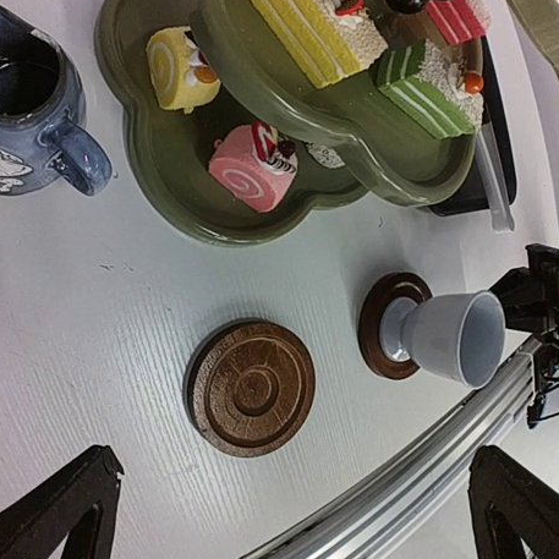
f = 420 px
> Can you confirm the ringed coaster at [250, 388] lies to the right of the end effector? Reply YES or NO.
NO
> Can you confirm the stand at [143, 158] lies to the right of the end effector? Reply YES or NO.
NO
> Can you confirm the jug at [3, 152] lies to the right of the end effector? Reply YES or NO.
NO
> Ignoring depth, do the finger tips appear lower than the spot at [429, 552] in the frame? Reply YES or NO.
NO.
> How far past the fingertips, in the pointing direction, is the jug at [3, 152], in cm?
Approx. 11.3 centimeters.
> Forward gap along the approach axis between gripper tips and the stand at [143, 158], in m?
0.201 meters or so.
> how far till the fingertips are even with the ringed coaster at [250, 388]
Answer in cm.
17.8 centimeters or so.
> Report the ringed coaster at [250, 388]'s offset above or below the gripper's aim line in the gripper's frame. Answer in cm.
You'd move 13.4 centimeters down.
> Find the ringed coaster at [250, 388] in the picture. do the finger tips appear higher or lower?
The finger tips are lower in the picture.
